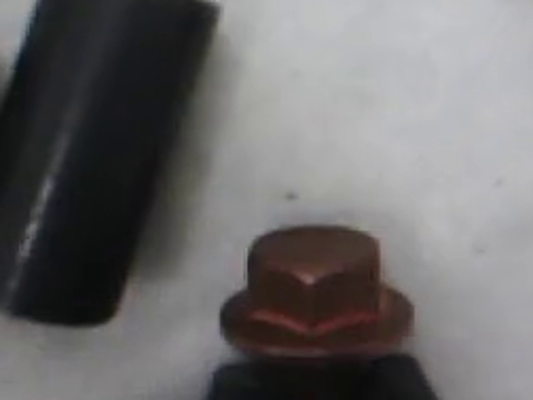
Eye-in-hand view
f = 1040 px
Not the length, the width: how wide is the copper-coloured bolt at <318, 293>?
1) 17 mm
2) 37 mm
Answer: 1
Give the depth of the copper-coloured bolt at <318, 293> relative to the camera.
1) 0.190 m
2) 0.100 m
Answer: 2
